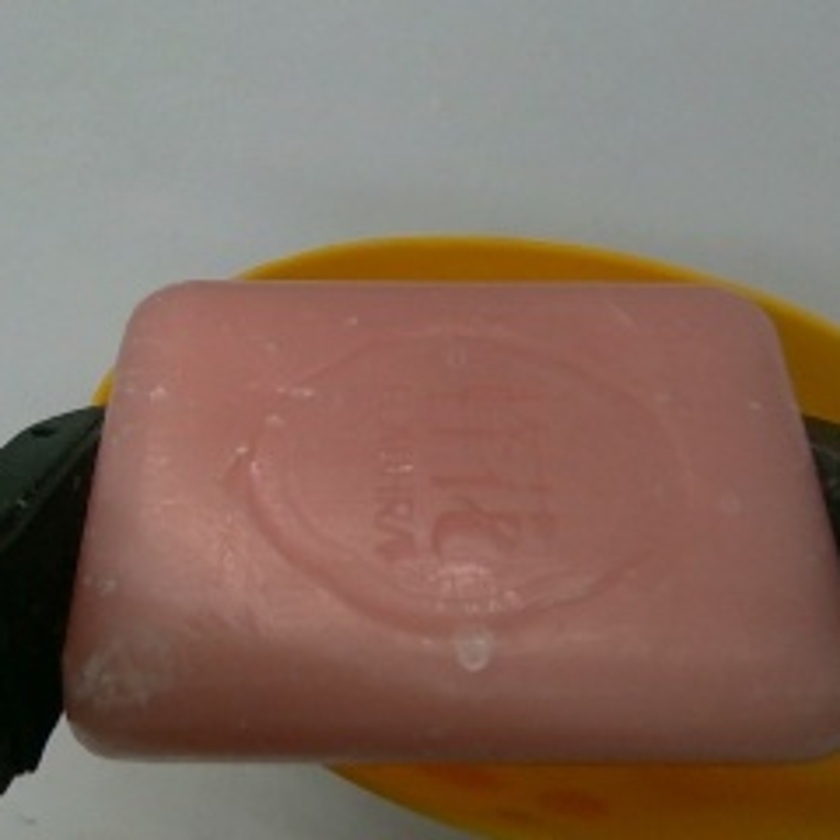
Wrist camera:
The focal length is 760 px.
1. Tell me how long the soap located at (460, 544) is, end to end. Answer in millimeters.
73 mm.
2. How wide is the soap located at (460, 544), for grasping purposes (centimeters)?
4.9 cm.
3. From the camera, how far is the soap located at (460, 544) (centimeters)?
7.2 cm.
